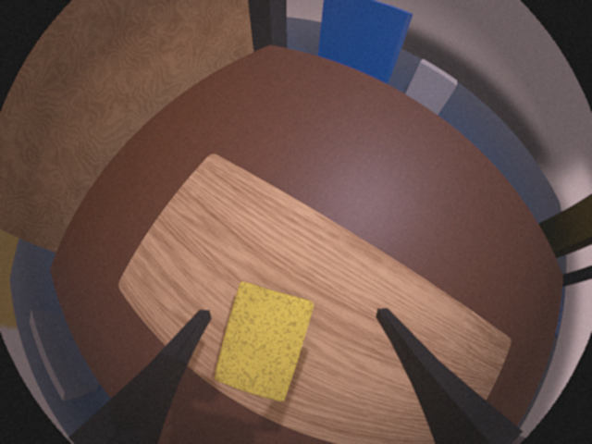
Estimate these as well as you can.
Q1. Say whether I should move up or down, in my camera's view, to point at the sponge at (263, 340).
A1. The gripper should go down.

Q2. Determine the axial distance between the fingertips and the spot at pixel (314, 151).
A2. Around 17.4 cm to go.

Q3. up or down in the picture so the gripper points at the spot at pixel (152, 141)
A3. Move the hand up.

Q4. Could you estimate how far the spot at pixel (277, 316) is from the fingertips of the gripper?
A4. Looks like 6.1 cm.

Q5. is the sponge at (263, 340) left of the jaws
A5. yes

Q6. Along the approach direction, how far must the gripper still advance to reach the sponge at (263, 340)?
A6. Close to 3.6 cm.

